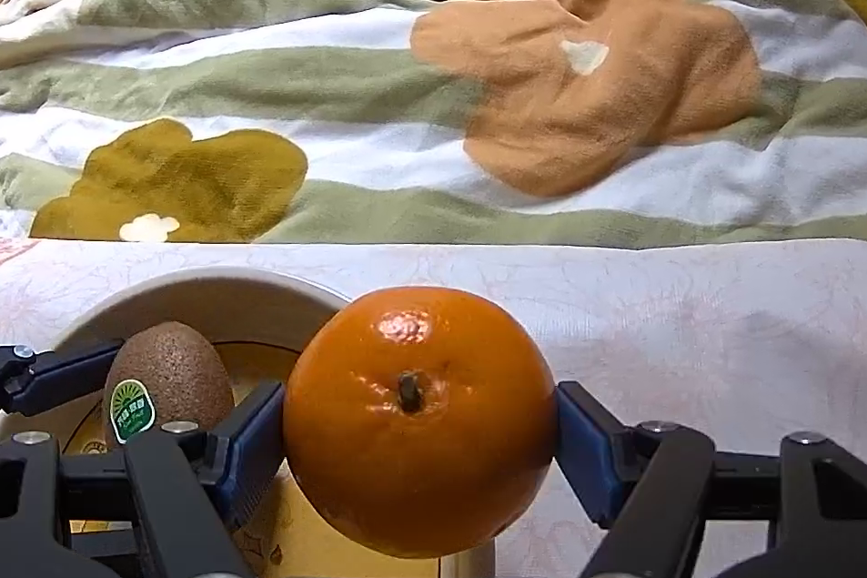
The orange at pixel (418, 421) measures 5.1 cm across.
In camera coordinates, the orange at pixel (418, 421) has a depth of 11.5 cm.
